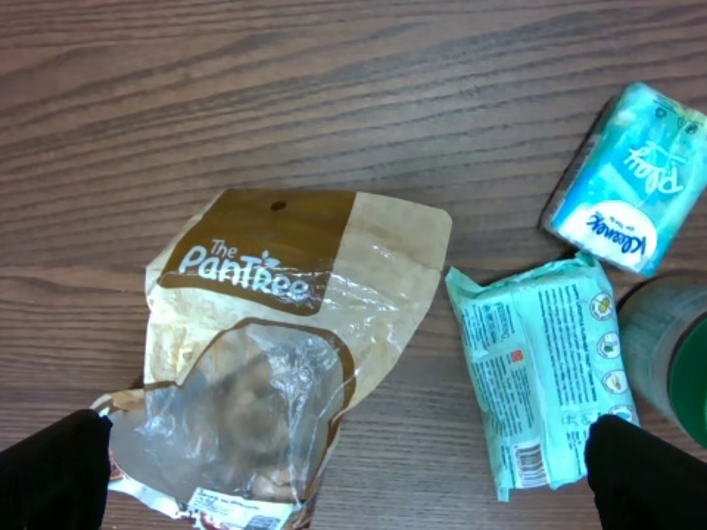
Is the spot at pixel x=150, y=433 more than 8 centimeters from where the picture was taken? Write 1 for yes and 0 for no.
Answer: 1
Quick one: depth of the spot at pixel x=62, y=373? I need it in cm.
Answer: Approximately 28.4 centimeters.
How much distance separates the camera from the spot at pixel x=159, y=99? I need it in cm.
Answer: Around 25.7 centimeters.
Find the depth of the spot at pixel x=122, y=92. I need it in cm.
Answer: Approximately 25.9 centimeters.
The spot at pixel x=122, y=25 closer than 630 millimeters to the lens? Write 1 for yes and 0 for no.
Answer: 1
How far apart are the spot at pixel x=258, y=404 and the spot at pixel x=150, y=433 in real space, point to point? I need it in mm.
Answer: They're about 47 millimeters apart.
